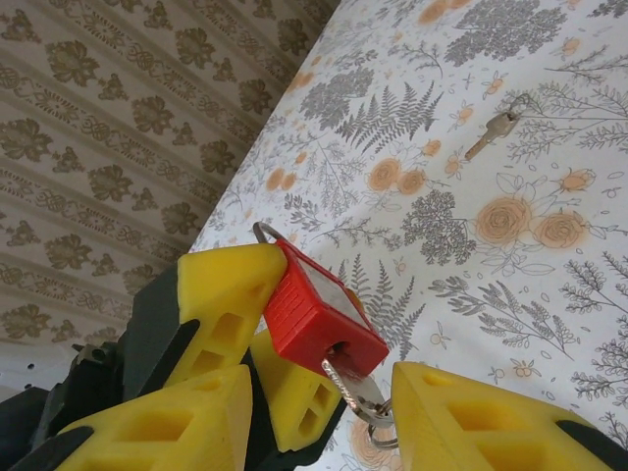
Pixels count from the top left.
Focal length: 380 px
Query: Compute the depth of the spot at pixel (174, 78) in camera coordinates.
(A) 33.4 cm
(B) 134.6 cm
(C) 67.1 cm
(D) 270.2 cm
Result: (C)
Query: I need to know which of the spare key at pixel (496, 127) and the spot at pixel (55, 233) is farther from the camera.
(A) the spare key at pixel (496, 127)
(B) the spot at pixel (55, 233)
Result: (B)
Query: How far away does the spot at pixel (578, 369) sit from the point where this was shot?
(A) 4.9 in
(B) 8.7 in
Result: (B)
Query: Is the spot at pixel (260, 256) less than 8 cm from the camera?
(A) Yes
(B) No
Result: (B)
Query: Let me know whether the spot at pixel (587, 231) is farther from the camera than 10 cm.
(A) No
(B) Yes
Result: (B)
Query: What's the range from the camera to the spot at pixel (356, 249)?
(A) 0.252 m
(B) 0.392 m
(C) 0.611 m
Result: (B)
